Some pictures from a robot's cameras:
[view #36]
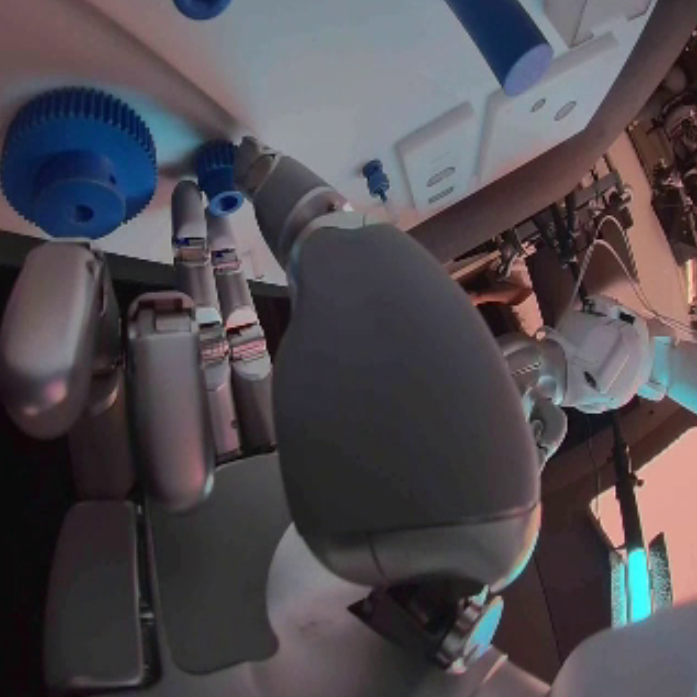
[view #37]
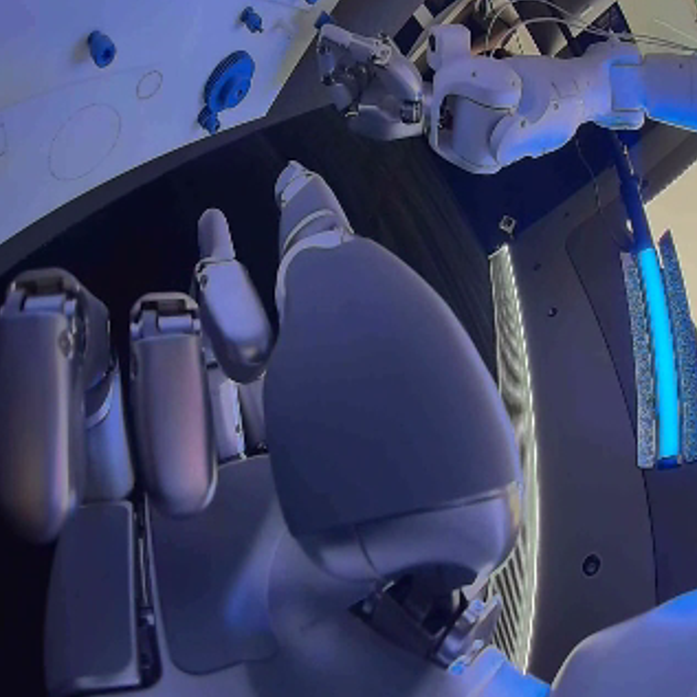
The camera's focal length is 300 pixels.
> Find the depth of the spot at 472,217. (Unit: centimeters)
242.9
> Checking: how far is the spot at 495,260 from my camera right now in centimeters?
249.2
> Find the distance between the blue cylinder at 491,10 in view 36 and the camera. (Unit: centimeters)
4.9
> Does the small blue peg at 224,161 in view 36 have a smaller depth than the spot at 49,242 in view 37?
Yes
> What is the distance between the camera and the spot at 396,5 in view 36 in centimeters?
6.3
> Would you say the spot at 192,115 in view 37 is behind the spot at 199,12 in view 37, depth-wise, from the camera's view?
Yes
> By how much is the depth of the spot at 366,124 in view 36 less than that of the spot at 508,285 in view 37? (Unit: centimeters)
206.9
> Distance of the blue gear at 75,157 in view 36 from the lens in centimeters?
5.6
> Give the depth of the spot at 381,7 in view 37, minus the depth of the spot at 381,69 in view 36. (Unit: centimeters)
27.1
